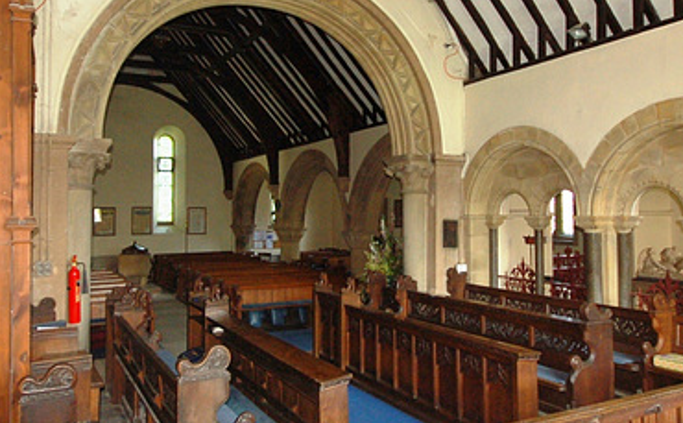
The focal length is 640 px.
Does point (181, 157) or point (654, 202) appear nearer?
point (654, 202)

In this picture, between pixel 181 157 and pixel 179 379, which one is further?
pixel 181 157

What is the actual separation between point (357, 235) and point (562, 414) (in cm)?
934

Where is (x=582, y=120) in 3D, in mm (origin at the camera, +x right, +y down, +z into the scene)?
(2658, -998, 6872)

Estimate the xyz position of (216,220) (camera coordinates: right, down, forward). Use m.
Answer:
(-3.51, 0.23, 18.44)

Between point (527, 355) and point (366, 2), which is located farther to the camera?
point (366, 2)

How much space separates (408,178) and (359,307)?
9.73 feet

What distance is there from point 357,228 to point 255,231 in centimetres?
637

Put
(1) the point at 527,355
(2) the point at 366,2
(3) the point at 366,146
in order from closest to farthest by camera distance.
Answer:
1. (1) the point at 527,355
2. (2) the point at 366,2
3. (3) the point at 366,146

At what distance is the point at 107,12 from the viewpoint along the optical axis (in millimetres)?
6724

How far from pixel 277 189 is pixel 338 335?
357 inches

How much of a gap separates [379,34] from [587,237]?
3629mm

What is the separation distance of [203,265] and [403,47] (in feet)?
20.5

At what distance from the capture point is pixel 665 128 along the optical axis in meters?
6.02

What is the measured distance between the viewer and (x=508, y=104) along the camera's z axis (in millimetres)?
7858

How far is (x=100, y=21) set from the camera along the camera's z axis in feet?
22.0

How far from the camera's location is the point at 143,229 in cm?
1760

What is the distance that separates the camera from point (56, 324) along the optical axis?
16.3 feet

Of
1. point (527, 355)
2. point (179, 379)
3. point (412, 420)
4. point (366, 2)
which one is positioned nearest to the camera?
point (179, 379)

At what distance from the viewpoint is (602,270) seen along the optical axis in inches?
278

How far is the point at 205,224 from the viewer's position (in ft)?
60.0

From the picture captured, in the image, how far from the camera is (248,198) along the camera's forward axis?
17.6 metres

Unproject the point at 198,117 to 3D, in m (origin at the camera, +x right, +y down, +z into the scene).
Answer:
(-4.00, -2.67, 18.10)
